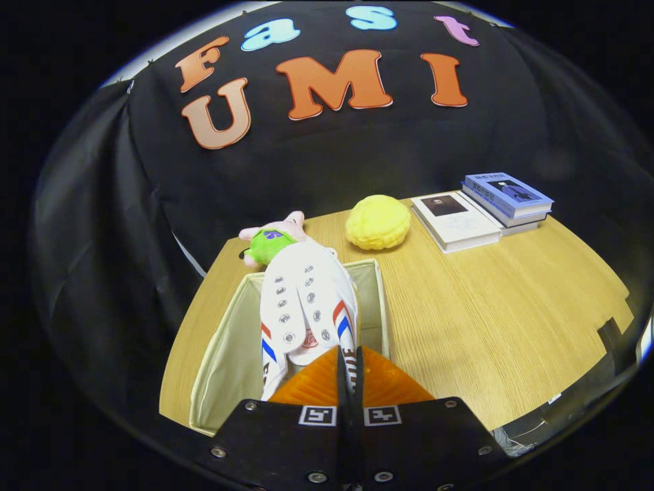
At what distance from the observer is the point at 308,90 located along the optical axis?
0.57 metres

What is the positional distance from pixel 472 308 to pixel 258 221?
81.6 cm

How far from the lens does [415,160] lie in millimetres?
709

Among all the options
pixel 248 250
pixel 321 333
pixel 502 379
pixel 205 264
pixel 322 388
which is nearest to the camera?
pixel 322 388

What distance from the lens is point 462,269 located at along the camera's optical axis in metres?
0.39

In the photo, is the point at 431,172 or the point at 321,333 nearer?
the point at 321,333

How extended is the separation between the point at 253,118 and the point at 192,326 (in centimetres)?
76.0

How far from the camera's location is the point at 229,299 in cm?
52.9

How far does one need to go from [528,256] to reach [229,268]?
0.83 m

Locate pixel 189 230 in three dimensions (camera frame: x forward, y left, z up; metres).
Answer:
(0.904, 0.645, 0.088)

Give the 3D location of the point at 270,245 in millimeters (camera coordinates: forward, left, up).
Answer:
(496, 128, 0)

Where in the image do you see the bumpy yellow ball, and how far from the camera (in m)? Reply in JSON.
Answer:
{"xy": [377, 222], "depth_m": 0.470}

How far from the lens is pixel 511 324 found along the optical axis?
0.25 m

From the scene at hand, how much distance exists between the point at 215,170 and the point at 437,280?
0.85 m

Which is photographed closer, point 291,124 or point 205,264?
point 291,124

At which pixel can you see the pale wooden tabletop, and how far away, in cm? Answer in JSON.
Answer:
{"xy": [488, 320], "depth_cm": 27.4}

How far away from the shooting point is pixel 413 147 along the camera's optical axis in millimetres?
679

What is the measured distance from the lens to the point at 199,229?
904 millimetres

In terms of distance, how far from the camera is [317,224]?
2.487 ft
